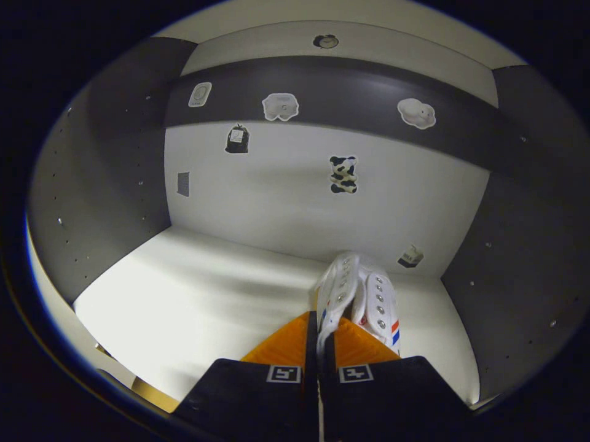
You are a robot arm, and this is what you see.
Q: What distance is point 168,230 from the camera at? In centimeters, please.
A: I'd say 31.8 cm.
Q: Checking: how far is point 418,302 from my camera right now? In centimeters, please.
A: I'd say 20.3 cm.
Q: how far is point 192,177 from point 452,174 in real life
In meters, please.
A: Straight line: 0.369 m.
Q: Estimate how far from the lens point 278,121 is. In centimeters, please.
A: I'd say 21.0 cm.
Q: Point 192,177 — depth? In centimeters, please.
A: 27.3 cm, roughly.
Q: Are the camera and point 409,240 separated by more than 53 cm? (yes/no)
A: no
